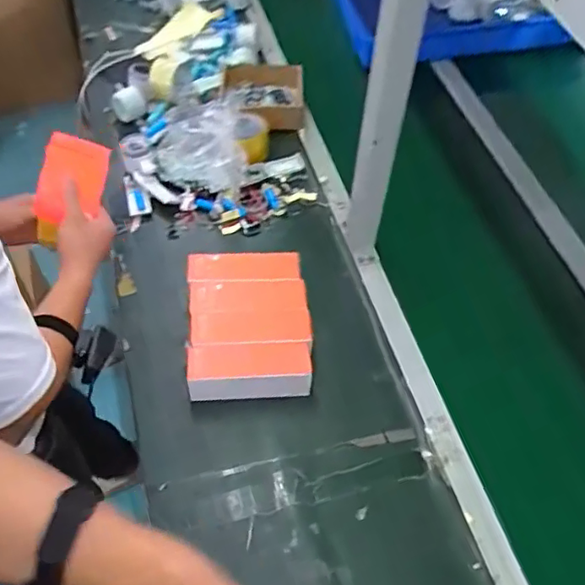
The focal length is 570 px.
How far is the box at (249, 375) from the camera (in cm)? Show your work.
Endpoints: (185, 374), (313, 369)
Physical size ≈ 18.7 cm
Size in the image = sqrt((313 - 185)^2 + (374 - 369)^2) = 128 px
Distance from the camera = focal length * physical size / size in the image = 570 * 18.7 / 128 = 83.3 cm
